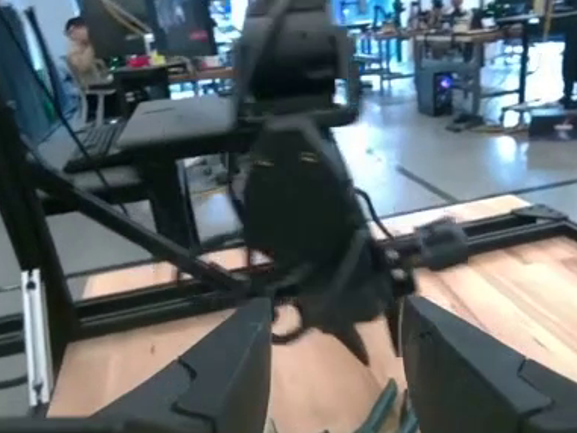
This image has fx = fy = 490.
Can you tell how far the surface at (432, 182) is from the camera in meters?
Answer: The camera is 3.51 m from the surface at (432, 182).
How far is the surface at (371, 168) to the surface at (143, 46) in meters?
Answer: Somewhere around 1.96 m.
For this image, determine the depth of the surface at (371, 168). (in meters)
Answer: It's roughly 3.97 m from the lens.
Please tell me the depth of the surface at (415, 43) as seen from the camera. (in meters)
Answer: 5.35 m or so.
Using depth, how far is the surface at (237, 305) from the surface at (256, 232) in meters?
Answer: Approximately 0.39 m.
